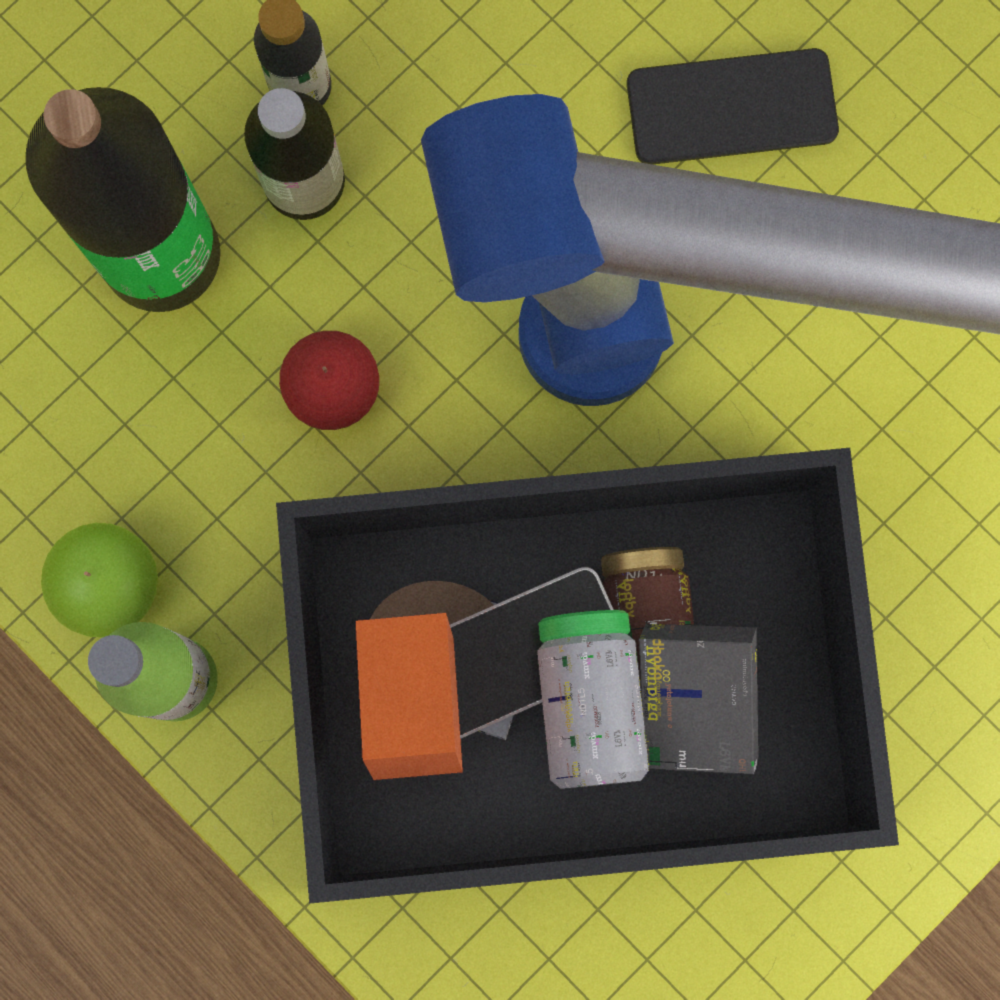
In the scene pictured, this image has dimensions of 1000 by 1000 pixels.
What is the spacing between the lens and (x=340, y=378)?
4.561 feet

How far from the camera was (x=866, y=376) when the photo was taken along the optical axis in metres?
1.455

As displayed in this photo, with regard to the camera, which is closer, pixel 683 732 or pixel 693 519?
pixel 683 732

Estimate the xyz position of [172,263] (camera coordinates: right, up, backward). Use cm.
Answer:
(-22.1, 16.0, -135.9)

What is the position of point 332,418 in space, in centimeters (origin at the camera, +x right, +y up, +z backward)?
(-11.7, 5.7, -140.1)

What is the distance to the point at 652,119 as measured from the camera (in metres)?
1.473

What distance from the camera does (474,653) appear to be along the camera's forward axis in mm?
1345

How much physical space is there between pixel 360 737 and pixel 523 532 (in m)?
0.185

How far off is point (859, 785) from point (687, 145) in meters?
0.478

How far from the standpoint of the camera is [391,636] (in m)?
1.286

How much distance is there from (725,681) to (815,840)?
116mm

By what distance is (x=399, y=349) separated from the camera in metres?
1.458

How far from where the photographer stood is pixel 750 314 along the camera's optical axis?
4.795 feet

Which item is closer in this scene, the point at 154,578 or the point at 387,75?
the point at 154,578

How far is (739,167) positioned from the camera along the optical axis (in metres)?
1.476

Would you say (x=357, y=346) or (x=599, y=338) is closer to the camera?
(x=599, y=338)

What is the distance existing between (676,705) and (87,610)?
40.3 cm

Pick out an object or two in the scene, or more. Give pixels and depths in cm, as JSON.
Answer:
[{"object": "block", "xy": [408, 696], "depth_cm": 127.2}, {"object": "phone", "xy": [732, 106], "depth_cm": 147.4}]
